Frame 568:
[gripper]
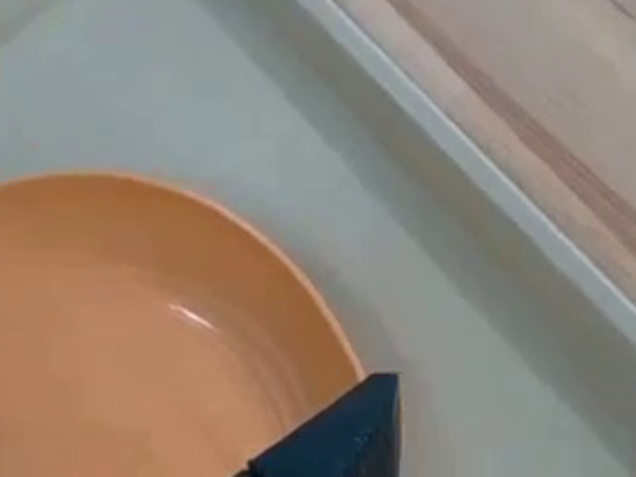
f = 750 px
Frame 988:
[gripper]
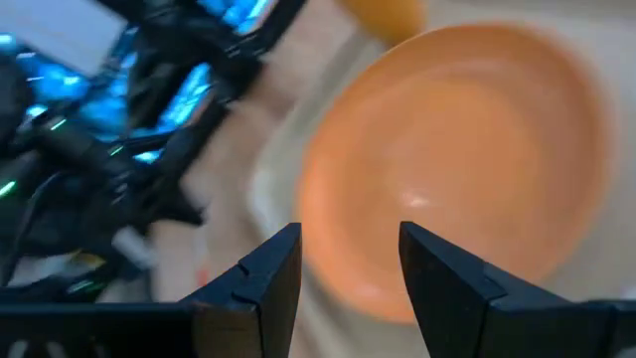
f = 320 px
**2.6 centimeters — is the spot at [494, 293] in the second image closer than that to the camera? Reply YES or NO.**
NO

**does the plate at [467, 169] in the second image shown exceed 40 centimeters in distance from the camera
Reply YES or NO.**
NO

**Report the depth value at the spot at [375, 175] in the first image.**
27.4 centimeters

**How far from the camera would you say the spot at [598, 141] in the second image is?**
17.8 centimeters

